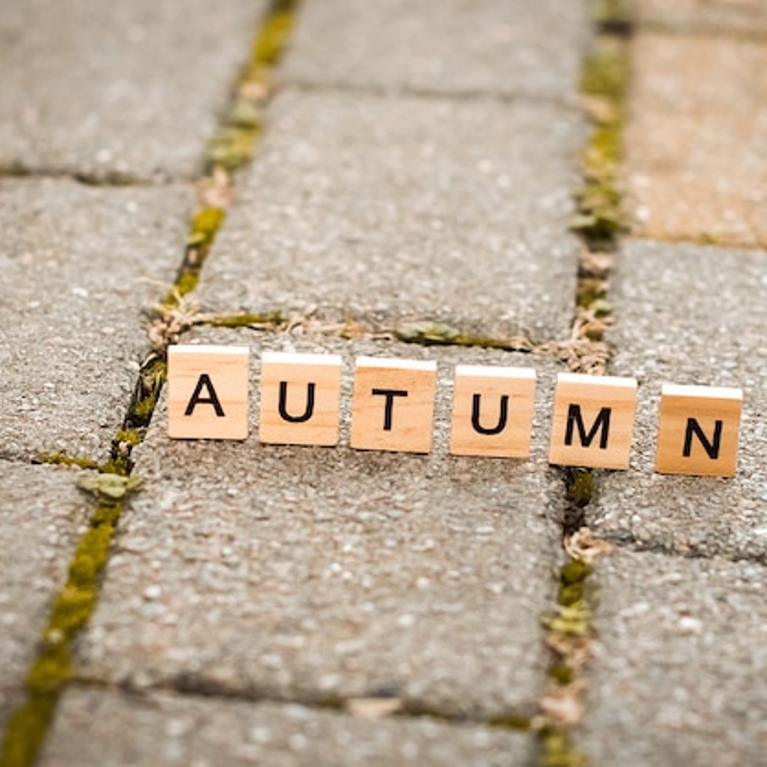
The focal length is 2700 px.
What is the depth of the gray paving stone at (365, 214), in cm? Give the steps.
Endpoints: (217, 235), (577, 260)
True size ≈ 9.8 cm
Size in pixels = √((577 − 217)² + (260 − 235)²) = 361 px
Distance from the camera = focal length × true size / size in pixels = 2700 × 9.8 / 361 = 73.3 cm
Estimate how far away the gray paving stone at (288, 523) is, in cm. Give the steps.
Endpoints: (114, 541), (559, 541)
True size ≈ 9.8 cm
Size in pixels = 559 − 114 = 445 px
Distance from the camera = focal length × true size / size in pixels = 2700 × 9.8 / 445 = 59.5 cm
